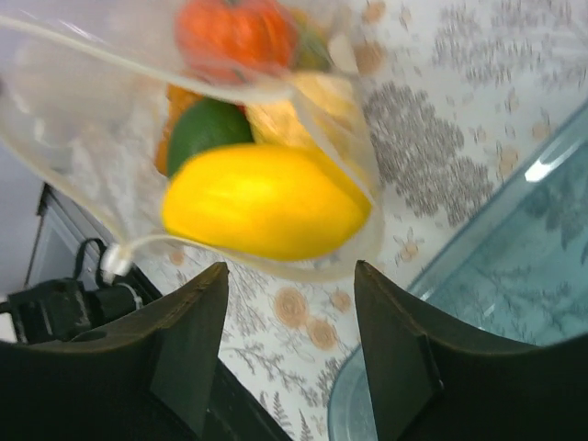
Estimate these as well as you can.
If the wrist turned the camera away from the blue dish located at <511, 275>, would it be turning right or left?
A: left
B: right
A
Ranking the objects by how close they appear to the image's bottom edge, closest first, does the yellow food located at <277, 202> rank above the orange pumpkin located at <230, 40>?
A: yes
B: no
A
